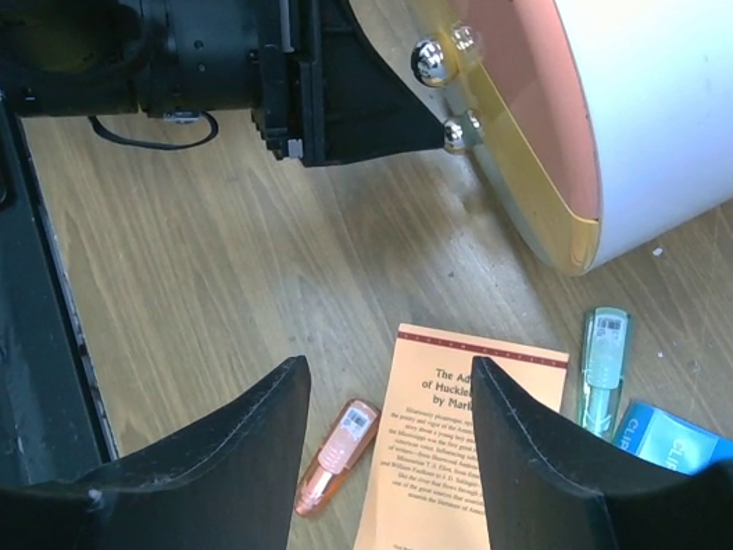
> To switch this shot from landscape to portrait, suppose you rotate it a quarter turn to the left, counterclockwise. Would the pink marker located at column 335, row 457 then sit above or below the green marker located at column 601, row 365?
below
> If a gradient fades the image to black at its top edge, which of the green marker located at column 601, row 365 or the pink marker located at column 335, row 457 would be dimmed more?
the green marker
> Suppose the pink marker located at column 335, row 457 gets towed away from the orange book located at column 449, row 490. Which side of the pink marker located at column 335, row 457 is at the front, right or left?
left
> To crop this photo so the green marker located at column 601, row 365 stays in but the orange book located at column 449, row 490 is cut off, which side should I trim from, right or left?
left
